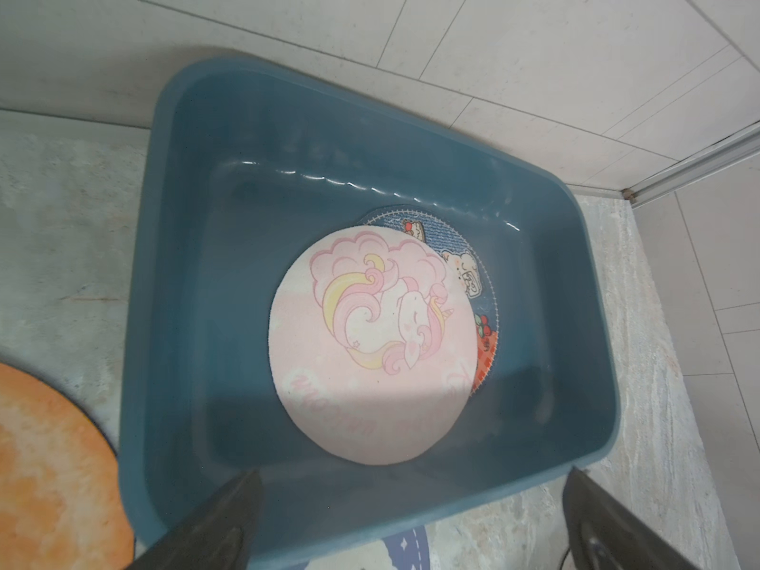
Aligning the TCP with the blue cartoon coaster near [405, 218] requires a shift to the left.
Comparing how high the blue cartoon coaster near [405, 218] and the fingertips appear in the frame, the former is higher.
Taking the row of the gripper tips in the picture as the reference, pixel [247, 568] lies below it.
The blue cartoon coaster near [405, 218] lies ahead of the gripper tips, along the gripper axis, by 222 mm.
